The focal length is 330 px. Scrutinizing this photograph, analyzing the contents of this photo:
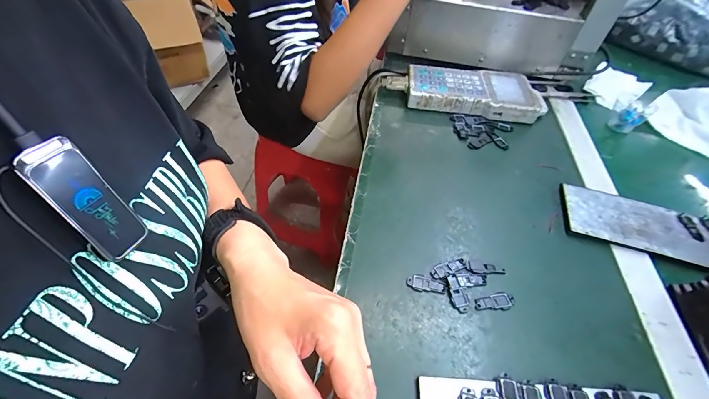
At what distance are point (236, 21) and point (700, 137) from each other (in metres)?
0.811

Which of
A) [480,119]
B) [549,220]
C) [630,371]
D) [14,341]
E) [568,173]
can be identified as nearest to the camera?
[14,341]

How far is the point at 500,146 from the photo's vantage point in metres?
0.484

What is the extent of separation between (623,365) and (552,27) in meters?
0.493

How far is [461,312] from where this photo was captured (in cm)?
32.0

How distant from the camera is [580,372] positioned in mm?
284

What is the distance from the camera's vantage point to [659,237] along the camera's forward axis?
15.26 inches

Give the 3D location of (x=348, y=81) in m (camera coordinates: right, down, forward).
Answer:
(-0.009, -0.181, 0.513)

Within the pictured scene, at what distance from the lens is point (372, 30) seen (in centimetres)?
49.6

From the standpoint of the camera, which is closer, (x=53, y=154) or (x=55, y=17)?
(x=53, y=154)

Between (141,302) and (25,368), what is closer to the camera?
(25,368)

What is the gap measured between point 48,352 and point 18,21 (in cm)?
16.2

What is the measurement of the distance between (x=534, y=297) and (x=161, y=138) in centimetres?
35.8

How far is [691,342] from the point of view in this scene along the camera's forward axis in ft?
1.020

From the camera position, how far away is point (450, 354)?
29.5cm

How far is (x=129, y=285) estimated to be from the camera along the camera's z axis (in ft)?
0.629

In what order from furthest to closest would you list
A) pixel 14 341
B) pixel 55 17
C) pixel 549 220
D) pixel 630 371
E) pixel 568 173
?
pixel 568 173
pixel 549 220
pixel 630 371
pixel 55 17
pixel 14 341

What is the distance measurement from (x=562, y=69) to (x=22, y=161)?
695 mm

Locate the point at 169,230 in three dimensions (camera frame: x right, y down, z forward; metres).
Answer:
(-0.118, 0.020, 0.213)

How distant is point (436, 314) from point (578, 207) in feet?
0.775

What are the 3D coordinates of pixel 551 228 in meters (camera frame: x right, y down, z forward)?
(0.228, 0.034, 0.388)

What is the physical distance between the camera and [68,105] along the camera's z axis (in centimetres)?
18.0

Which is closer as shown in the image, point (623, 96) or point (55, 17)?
point (55, 17)
